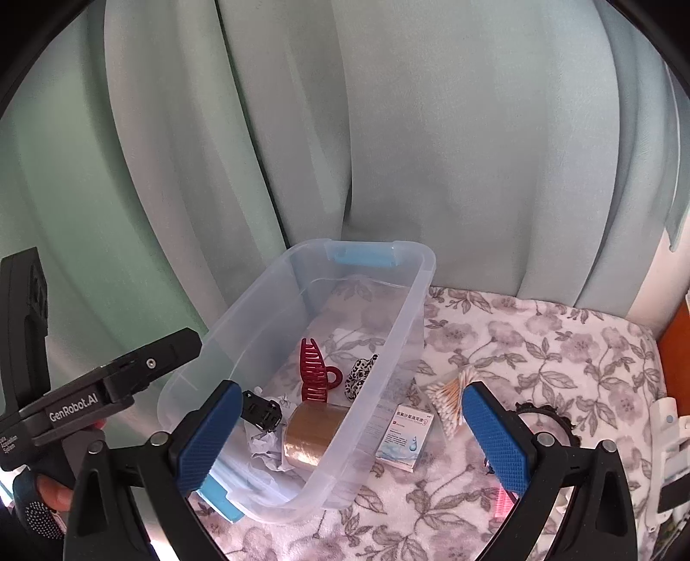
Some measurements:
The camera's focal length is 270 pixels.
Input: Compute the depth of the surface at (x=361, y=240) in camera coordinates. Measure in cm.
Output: 43.5
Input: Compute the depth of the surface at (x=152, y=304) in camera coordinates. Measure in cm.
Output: 31.5
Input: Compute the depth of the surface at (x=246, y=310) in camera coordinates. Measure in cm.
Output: 31.1
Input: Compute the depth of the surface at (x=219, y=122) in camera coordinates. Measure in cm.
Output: 23.9
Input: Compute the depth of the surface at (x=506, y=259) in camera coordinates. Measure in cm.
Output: 34.7
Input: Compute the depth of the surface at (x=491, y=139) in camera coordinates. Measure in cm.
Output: 22.6
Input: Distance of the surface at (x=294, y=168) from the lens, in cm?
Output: 33.2
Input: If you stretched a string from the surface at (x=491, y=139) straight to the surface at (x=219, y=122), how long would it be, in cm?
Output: 32.4
